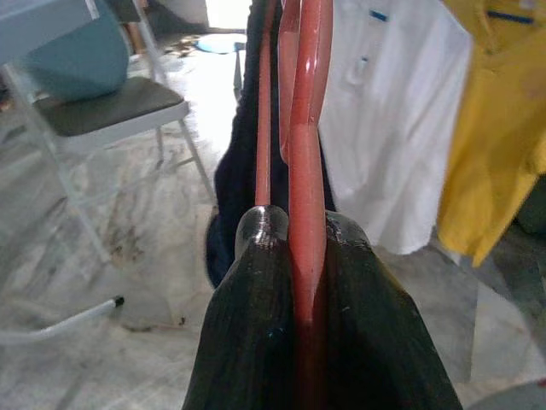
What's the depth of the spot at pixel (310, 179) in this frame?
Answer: 0.077 m
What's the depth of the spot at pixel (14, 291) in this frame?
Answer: 0.931 m
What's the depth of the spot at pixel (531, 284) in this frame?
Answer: 0.973 m
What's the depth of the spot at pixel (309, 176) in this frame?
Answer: 0.077 m
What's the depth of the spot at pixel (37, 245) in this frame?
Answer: 1.051 m
